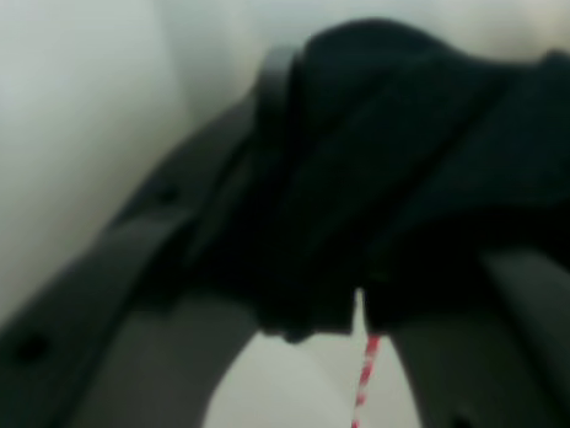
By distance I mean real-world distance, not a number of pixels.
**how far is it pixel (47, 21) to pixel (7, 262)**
About 19.7 cm.

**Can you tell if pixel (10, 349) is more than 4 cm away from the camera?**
Yes.

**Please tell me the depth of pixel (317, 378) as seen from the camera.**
About 57.7 cm.

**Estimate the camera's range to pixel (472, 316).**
About 8.2 cm.

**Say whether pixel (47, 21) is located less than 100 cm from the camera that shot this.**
Yes.

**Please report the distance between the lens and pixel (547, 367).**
About 6.5 cm.

